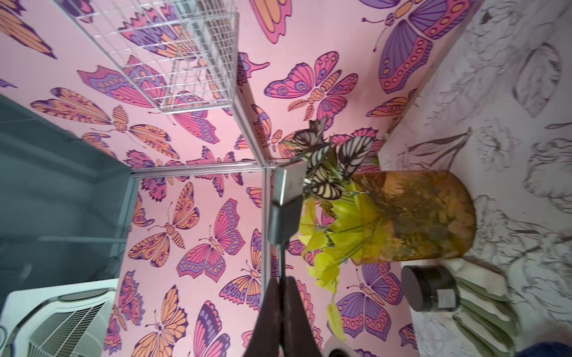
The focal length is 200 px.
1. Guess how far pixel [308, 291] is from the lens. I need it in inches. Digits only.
25.1
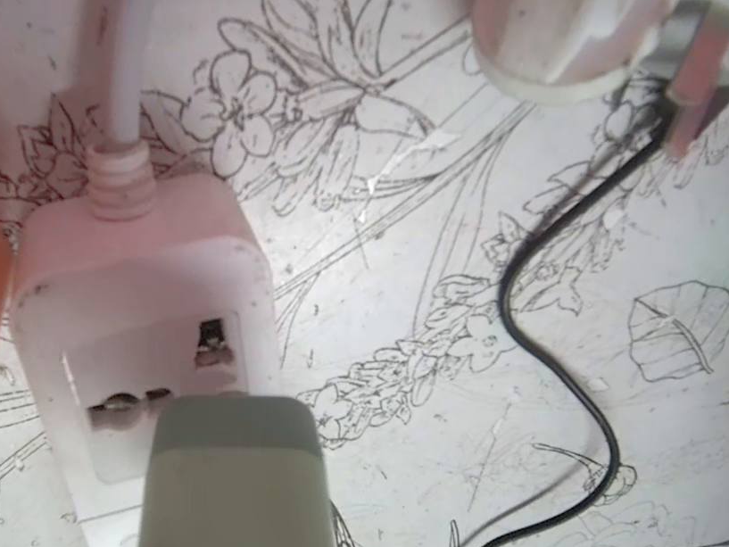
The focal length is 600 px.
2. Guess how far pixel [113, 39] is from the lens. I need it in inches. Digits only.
4.3
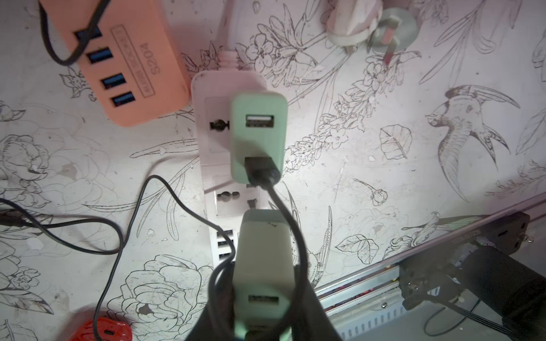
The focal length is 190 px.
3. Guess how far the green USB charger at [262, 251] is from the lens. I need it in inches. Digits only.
3.4
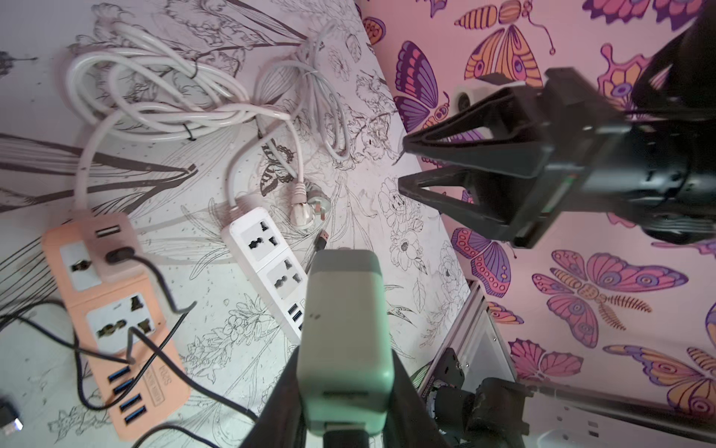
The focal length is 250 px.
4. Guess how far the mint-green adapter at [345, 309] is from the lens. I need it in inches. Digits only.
3.0
